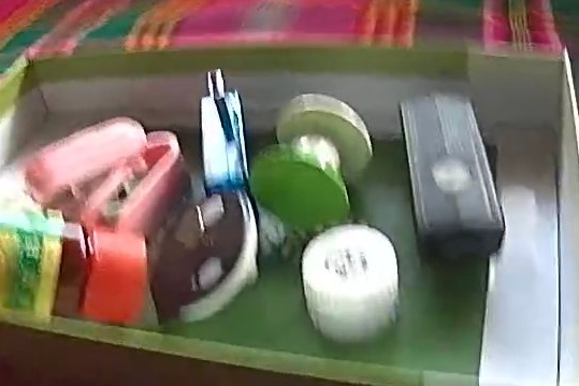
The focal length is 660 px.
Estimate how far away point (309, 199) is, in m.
0.210
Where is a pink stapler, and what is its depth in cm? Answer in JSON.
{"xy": [111, 166], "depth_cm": 23.0}
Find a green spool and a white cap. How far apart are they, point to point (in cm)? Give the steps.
Green spool: at (309, 166), depth ≈ 20.3 cm
White cap: at (352, 279), depth ≈ 18.3 cm
Gap in the image plane ≈ 3.7 cm
Depth gap = 20.3 - 18.3 = 2.0 cm
Distance = √(gap in the image plane² + depth gap²) = √(3.7² + 2.0²) = 4.2 cm
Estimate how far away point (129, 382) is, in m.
0.173
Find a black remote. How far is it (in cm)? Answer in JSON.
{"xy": [449, 176], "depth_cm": 20.1}
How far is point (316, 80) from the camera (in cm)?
25.5
